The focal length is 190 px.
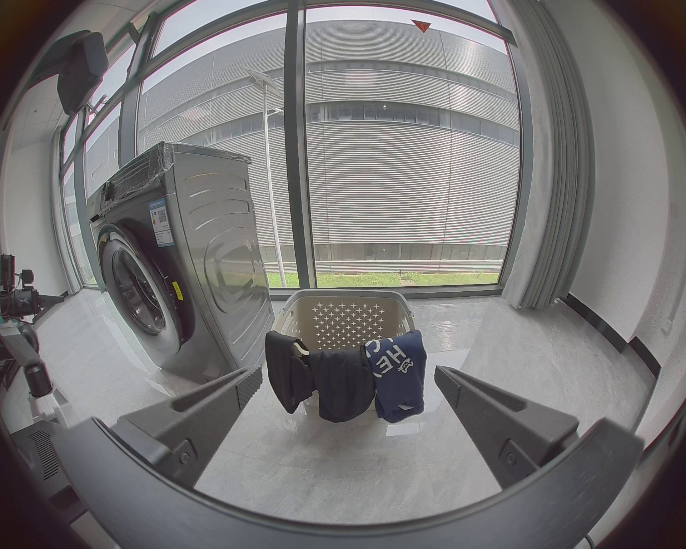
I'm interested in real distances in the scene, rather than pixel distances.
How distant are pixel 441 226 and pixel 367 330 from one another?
84.4 cm

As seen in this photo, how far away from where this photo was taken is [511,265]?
1.096 m

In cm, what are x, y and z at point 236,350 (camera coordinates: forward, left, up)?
(54.6, 35.8, -25.4)

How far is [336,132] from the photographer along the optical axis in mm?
872

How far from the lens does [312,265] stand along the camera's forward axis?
1147 millimetres

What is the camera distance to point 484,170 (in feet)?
2.980

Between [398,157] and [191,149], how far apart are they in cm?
97.7

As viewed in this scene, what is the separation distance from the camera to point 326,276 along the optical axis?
125.4cm

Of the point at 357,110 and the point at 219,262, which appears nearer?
the point at 219,262

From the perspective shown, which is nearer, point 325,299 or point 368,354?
point 368,354

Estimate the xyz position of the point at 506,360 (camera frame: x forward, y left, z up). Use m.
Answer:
(0.656, -0.775, -0.410)

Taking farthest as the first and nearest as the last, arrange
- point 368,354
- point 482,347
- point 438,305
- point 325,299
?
point 438,305 → point 482,347 → point 325,299 → point 368,354

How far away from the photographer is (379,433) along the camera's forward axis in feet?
1.564

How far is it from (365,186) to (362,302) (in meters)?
0.704

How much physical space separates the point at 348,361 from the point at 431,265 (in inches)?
40.52

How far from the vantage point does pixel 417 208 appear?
1.046 metres

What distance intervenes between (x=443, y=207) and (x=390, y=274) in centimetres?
55.2

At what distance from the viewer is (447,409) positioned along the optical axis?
1.697 ft

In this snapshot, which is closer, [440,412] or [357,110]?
[440,412]

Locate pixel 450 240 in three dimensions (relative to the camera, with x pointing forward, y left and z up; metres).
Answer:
(1.120, -0.706, 0.225)

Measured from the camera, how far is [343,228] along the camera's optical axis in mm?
1113

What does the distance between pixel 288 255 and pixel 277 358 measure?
2.789ft

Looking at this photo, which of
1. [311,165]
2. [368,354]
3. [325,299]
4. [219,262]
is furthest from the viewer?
[311,165]
